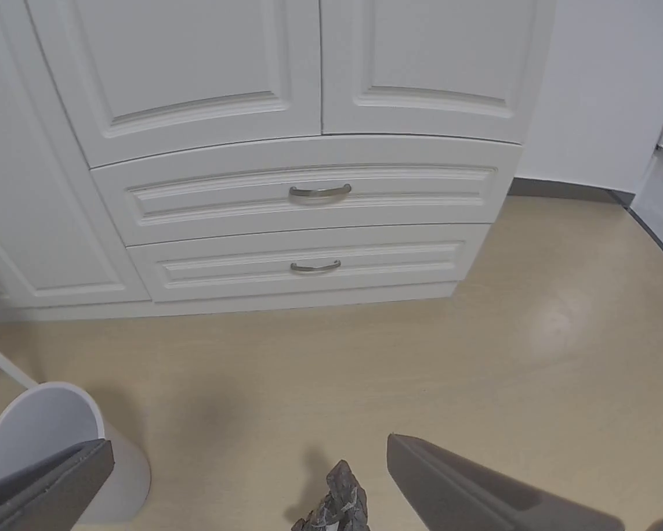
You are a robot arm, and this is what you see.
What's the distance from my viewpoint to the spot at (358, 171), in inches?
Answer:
About 20.4 inches
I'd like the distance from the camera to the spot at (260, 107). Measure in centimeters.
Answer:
About 41.1 centimeters
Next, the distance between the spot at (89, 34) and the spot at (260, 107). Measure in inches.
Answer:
About 10.6 inches
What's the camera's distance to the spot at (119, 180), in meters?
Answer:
About 0.418 meters
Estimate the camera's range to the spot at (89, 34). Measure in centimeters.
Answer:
About 26.3 centimeters
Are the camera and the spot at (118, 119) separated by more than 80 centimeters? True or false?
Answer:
False
